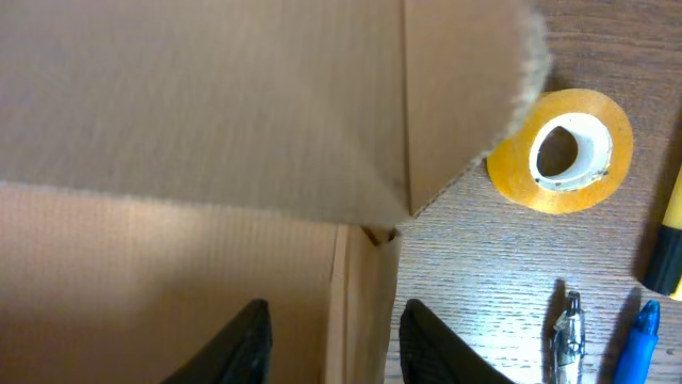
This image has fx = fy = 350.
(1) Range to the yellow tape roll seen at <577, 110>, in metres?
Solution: Approx. 0.144 m.
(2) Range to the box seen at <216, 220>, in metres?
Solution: Approx. 0.164 m.
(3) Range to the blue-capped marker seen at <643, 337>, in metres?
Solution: Approx. 0.176 m.
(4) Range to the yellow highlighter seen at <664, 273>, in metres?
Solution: Approx. 0.169 m.
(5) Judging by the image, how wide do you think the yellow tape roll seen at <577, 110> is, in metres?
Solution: Approx. 0.056 m.
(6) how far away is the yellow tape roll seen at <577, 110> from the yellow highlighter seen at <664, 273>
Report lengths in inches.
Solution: Approx. 3.9 in.
